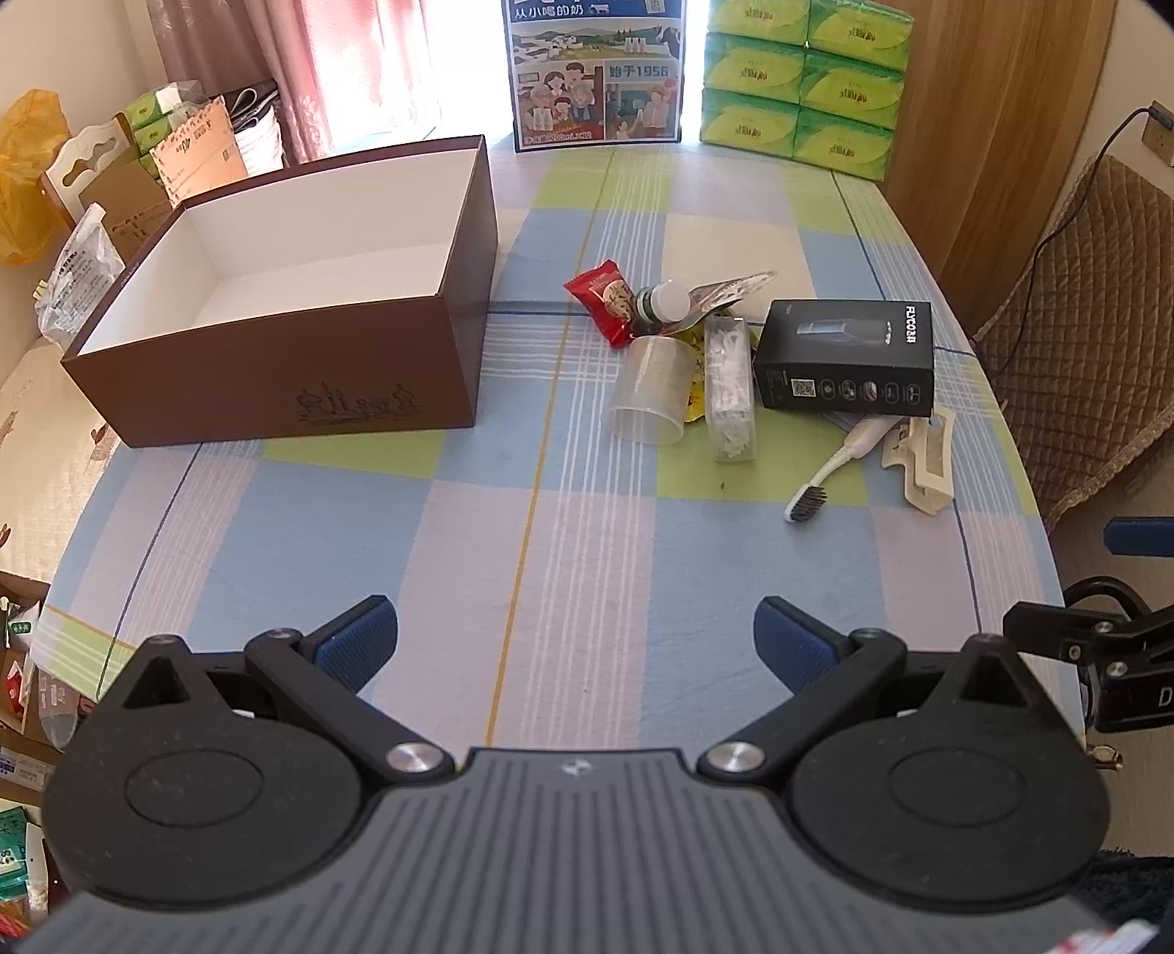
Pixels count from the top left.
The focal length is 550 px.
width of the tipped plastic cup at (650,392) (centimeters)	5.1
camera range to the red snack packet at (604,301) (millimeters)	406
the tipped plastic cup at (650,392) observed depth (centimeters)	35.7
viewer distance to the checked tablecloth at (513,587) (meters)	0.305
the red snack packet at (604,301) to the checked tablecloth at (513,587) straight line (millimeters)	227
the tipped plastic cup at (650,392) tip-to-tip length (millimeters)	77
